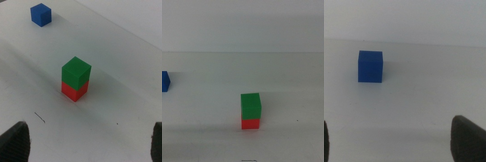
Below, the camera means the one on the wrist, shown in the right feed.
### width of the blue cube at (371, 66)?
0.050 m

### Tell me how far into the scene the blue cube at (371, 66) sits, measured from the camera.
0.414 m

